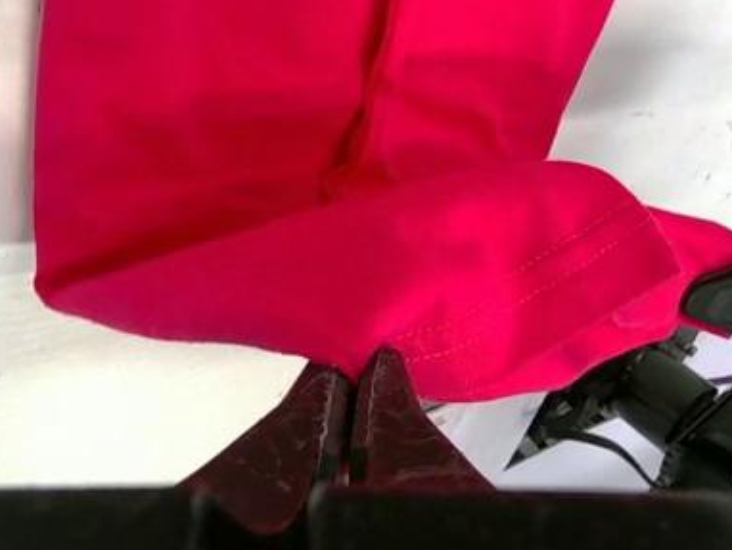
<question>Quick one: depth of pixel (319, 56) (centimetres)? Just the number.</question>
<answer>23.5</answer>
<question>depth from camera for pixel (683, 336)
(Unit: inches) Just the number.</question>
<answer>24.0</answer>
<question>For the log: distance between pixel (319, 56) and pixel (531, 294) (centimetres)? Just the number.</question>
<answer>10.4</answer>
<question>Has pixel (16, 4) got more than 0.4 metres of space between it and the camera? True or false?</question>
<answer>false</answer>
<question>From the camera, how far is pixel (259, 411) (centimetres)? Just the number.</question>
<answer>32.9</answer>
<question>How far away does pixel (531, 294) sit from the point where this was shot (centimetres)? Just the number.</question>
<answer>18.6</answer>
